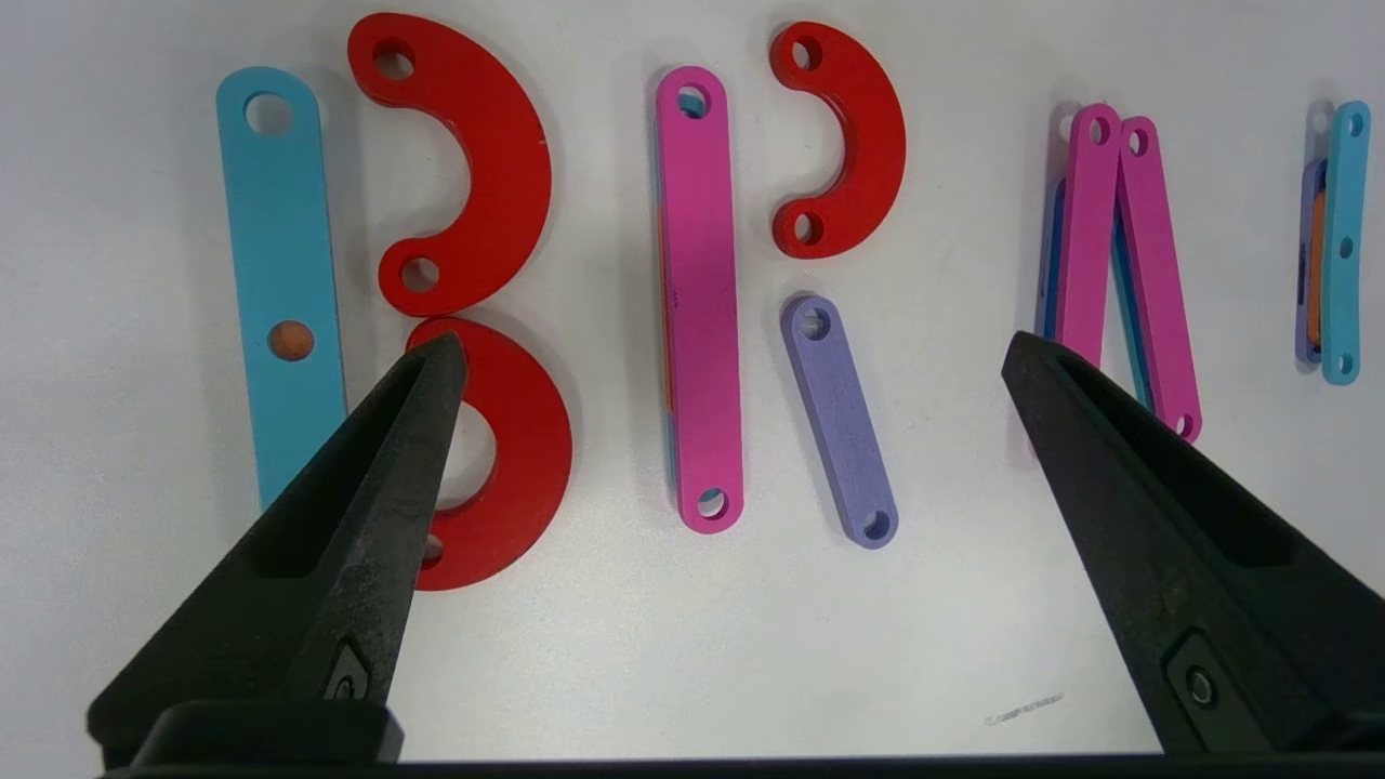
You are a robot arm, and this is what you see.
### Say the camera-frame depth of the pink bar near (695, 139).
Around 19.3 centimetres

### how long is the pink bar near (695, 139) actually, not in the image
Around 13.2 centimetres

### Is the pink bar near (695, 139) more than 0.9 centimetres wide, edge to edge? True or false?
True

